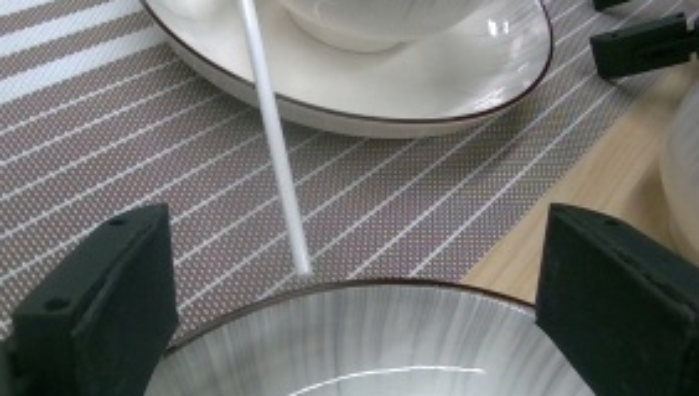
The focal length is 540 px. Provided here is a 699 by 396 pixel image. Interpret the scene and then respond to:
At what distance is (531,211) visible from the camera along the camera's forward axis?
0.22 m

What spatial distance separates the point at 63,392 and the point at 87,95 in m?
0.16

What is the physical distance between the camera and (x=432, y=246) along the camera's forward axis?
19.2 cm

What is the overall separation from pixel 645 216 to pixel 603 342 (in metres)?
0.17

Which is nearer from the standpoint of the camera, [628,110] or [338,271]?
[338,271]

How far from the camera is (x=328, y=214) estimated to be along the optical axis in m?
0.19

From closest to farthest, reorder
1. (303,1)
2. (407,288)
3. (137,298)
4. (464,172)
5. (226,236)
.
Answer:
(137,298)
(407,288)
(226,236)
(303,1)
(464,172)

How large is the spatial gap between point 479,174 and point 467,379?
0.10 meters

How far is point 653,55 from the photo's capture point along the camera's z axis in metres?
0.27

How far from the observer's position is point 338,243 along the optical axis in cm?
18.2

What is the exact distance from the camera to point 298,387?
0.13 metres

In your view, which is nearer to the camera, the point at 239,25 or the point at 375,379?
the point at 375,379

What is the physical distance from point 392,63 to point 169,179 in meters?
0.11

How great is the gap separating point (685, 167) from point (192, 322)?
0.563 feet

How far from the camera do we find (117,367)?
0.227 feet

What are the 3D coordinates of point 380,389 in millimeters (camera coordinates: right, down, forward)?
(7, 47, 133)

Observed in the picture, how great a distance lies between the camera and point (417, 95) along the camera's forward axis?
227mm

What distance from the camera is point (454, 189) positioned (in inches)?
8.35

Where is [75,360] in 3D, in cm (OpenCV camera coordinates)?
(-3.2, 1.9, 6.0)

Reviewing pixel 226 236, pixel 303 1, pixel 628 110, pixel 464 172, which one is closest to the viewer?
pixel 226 236

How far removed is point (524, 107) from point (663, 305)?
0.20m

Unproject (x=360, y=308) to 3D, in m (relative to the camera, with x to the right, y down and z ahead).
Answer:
(0.002, 0.026, 0.127)

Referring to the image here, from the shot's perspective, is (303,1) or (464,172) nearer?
(303,1)
